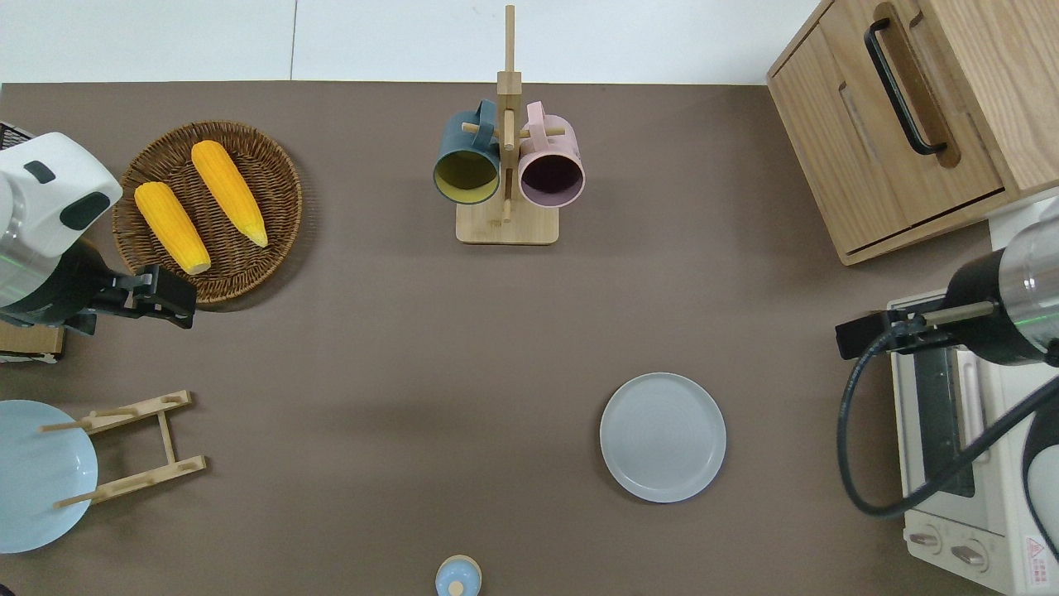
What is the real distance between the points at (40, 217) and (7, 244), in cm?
2.5
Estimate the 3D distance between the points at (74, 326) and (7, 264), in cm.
19.6
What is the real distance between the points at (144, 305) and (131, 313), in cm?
1.3
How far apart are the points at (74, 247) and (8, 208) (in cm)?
7.0
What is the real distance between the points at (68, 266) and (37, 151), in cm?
7.9
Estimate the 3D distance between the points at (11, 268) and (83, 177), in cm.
7.3
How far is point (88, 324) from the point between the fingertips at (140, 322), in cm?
4.3
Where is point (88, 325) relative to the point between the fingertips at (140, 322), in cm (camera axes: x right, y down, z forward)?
-4.1, 0.3, -1.1
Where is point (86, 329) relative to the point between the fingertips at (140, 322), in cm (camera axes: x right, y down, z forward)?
-4.1, 0.6, -1.4
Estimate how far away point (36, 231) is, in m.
0.366
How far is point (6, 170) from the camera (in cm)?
37.5
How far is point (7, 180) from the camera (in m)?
0.360
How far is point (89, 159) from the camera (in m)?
0.398
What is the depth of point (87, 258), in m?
0.431
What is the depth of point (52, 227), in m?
0.376
